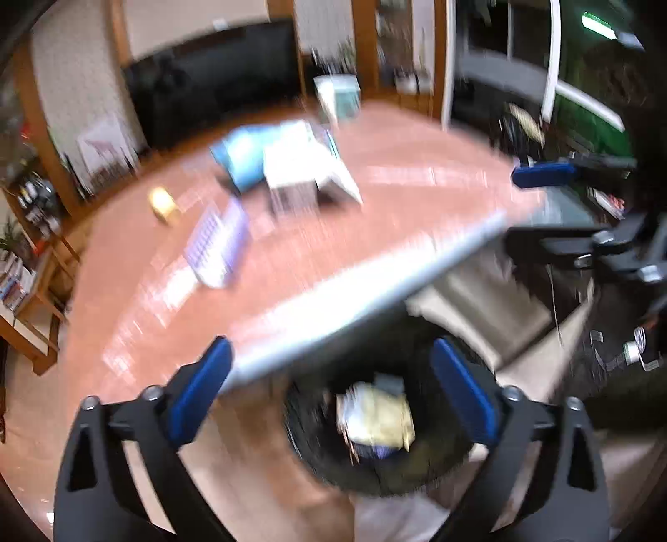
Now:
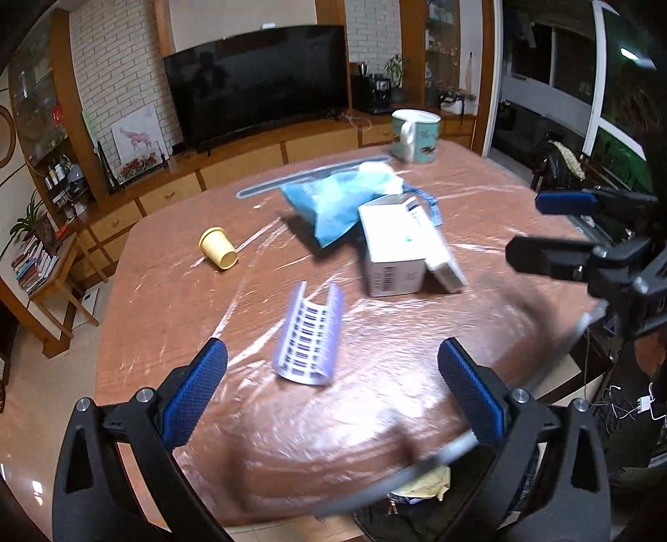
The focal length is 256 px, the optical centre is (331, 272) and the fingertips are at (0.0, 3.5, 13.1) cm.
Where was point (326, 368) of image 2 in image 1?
[228, 264]
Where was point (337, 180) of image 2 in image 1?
[248, 131]
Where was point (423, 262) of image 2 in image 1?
[310, 181]
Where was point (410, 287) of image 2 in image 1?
[308, 208]
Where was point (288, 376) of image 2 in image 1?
[205, 279]
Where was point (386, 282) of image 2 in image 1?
[286, 206]
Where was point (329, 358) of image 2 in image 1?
[231, 257]
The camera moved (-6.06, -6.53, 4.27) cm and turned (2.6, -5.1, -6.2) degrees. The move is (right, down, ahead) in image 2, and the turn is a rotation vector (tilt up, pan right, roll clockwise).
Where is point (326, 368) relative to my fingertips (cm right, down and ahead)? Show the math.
In image 1: (228, 264)
Lens distortion: small
Corrected for the turn = (228, 264) rotated by (-2.6, 5.1, 6.2) degrees = (254, 266)
Shift in y = 266 - 368 = -102 px
Pixels from centre = 266 - 272 = -6 px
Depth = (focal length * move down - pixels from centre * move ahead) / shift = (256 * (-6.53) - (-6) * 4.27) / (-102) = (-1671.68 - (-25.62)) / (-102) = -1646.06 / (-102) = 16.1 cm
Right of the camera: about -0.4 cm
Down from the camera: about 6.3 cm
Offset = (right, down, depth) - fingertips = (-0.4, 6.3, 16.1) - (0.0, 3.5, 13.1) = (-0.4, 2.8, 3.0) cm
Is that point where the fingertips would close? no
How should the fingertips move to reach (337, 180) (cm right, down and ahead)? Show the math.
In image 1: (248, 131)
Lens distortion: too large to triangulate
Estimated depth: about 25.0 cm
Right of the camera: about 0.6 cm
Down from the camera: about -9.4 cm
Offset = (right, down, depth) - fingertips = (0.6, -9.4, 25.0) - (0.0, 3.5, 13.1) = (0.6, -12.9, 11.9) cm
Is that point where the fingertips would close? no
